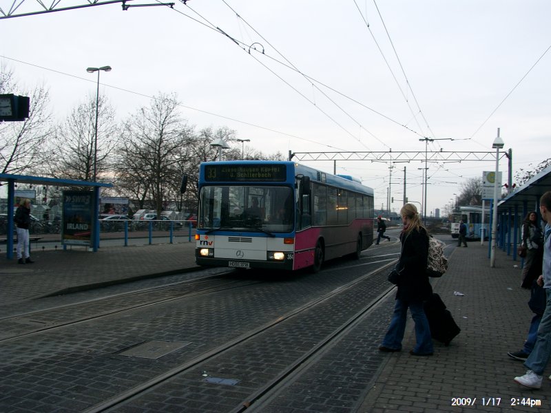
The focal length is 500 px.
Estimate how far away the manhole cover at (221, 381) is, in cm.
501.6
